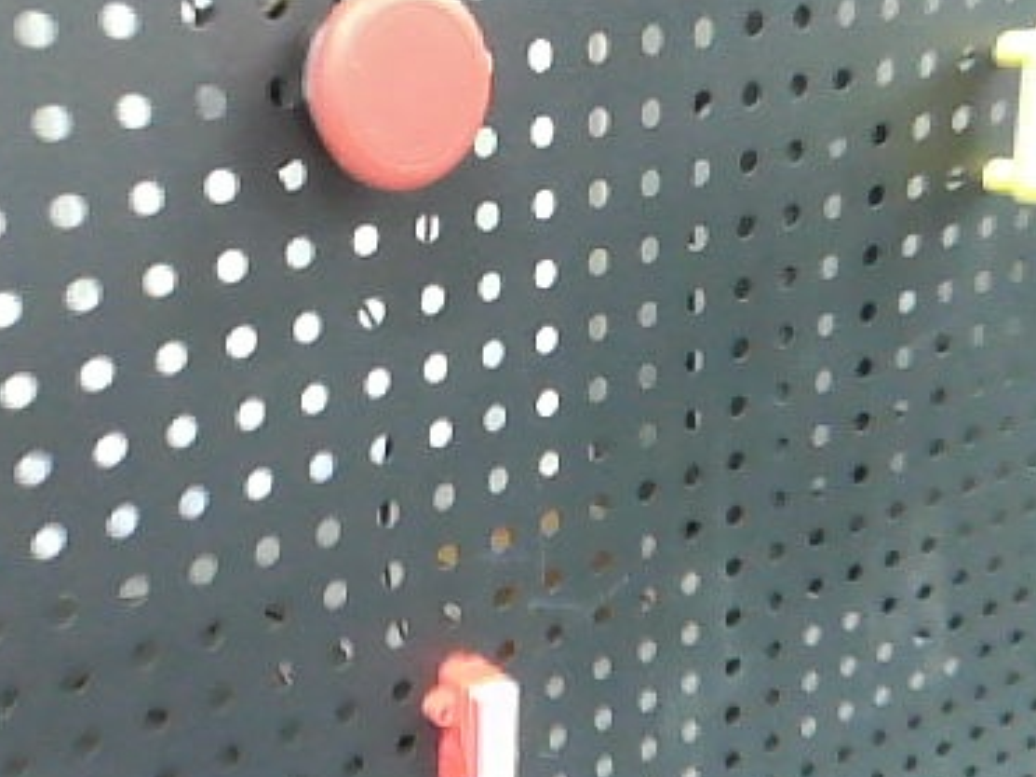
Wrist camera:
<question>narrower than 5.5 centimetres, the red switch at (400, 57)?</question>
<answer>yes</answer>
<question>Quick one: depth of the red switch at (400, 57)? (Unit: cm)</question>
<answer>25.5</answer>
